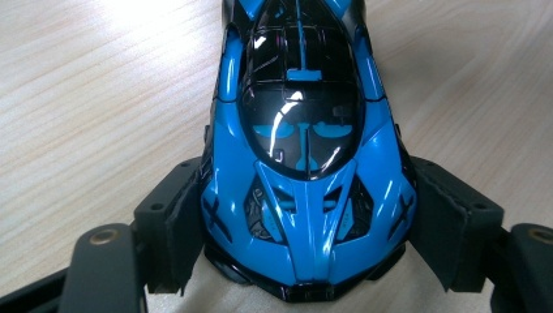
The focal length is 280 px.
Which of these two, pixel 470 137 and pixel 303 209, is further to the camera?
pixel 470 137

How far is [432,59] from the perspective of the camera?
14.9 cm

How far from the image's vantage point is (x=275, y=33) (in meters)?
0.093

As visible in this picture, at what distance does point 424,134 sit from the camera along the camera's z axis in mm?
124

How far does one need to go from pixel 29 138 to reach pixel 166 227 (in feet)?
0.349

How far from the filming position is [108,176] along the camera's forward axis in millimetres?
114

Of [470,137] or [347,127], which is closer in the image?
[347,127]

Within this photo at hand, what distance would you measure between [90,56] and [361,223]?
15.9 centimetres

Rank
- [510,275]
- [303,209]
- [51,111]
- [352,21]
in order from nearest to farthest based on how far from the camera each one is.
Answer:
[510,275] → [303,209] → [352,21] → [51,111]

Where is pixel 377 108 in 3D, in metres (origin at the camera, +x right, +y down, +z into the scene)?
(0.032, -0.015, 0.090)

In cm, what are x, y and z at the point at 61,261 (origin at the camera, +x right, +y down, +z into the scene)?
(-7.5, 3.6, 9.7)

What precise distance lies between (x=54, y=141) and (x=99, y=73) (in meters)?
0.042

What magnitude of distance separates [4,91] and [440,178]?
189 mm

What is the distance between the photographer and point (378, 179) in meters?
0.078

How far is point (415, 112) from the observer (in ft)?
0.428

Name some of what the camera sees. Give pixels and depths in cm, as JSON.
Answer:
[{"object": "blue toy car", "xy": [307, 150], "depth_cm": 8.1}]

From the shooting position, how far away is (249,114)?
8.6 centimetres

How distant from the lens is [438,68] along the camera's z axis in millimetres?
145
